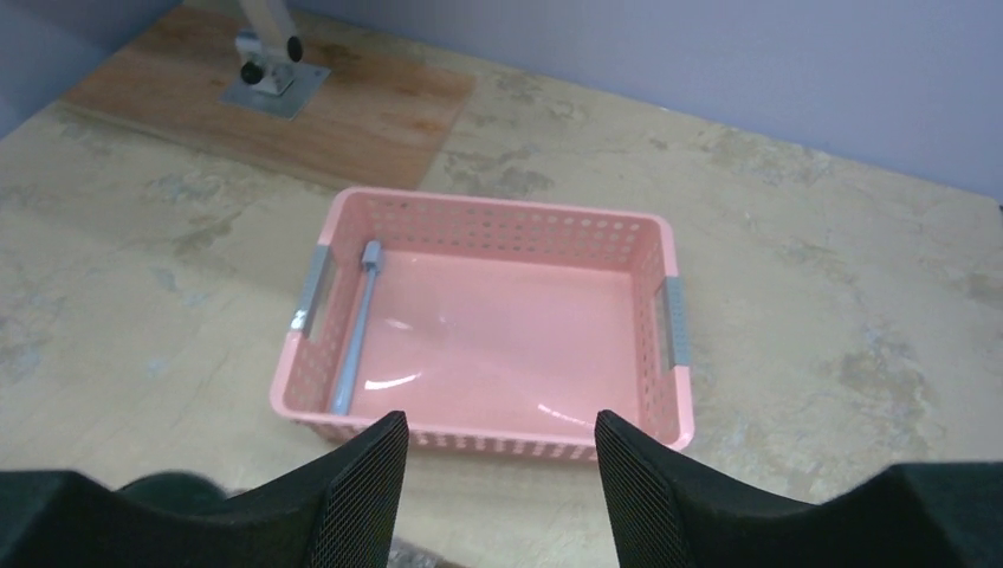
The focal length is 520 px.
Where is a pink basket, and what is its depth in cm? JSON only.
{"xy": [528, 330], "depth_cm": 48.1}
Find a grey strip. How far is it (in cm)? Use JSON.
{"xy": [677, 336], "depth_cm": 39.2}
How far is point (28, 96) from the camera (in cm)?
60.8
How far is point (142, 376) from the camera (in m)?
0.440
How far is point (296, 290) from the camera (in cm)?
49.2
